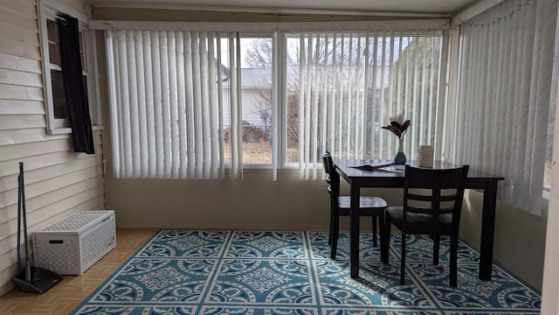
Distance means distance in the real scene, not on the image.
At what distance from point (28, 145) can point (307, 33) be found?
270cm

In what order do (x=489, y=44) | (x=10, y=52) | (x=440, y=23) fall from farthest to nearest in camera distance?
1. (x=440, y=23)
2. (x=489, y=44)
3. (x=10, y=52)

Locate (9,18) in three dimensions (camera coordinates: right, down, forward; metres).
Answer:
(-1.92, -0.98, 2.48)

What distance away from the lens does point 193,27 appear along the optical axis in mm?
3588

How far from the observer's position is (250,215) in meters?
3.95

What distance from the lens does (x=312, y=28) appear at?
142 inches

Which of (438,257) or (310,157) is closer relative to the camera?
(438,257)

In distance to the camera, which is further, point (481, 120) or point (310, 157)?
point (310, 157)

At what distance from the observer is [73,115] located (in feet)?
10.4

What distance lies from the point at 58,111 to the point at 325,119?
2531 millimetres

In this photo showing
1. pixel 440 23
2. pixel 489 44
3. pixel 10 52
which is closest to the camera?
pixel 10 52

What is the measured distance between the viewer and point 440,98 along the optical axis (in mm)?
3650

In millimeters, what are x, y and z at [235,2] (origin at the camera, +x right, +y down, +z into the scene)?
(-439, -1541, 3475)

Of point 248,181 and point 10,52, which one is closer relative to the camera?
point 10,52

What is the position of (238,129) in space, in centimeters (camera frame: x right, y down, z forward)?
(-44, -30, 377)

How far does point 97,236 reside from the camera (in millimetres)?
3027

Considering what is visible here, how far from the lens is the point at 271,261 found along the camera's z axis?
3035 mm

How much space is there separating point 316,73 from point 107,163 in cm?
250

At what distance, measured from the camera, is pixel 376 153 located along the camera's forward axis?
12.3ft

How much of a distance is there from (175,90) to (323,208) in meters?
2.04

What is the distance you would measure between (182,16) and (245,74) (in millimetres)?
897

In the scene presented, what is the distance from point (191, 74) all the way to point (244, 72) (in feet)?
1.84

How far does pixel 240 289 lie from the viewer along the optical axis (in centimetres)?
254
